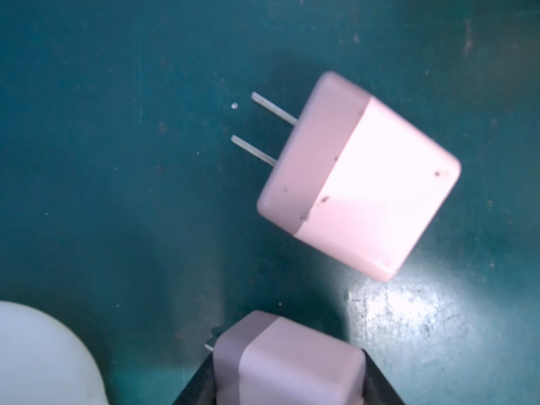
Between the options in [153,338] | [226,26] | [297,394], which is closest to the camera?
[297,394]

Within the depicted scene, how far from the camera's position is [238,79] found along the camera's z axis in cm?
8.6

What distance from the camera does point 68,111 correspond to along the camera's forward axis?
0.308ft

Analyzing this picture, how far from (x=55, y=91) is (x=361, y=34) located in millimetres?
108

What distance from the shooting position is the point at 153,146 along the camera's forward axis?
0.092m

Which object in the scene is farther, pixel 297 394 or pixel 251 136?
pixel 251 136

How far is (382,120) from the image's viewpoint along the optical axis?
2.34 inches

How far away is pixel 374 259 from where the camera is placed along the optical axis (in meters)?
0.066

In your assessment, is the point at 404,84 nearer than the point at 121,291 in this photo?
Yes

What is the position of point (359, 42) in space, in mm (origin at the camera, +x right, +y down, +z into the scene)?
(30, -50, 80)

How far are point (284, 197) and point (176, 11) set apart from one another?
7.1cm

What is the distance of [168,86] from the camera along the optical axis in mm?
89

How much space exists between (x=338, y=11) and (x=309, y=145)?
49 mm

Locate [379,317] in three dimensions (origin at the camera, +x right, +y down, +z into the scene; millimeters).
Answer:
(45, 44, 93)

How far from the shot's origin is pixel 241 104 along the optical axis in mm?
87

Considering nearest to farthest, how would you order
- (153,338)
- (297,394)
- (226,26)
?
(297,394), (226,26), (153,338)

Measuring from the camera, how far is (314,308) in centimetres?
9.5

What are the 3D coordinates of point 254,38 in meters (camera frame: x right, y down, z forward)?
(-0.005, -0.051, 0.083)

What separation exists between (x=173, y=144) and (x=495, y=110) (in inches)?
4.48

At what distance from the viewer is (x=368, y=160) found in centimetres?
6.1

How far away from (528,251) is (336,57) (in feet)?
0.325

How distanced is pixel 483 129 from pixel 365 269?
6.4 centimetres
